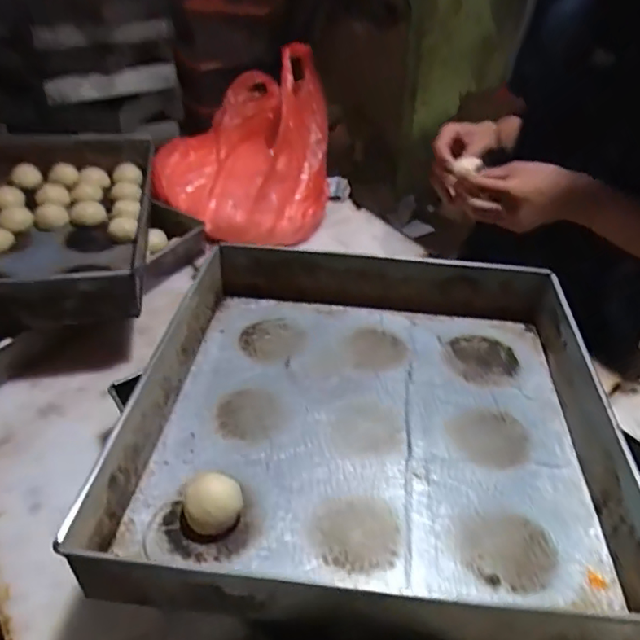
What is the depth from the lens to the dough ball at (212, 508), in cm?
46.0
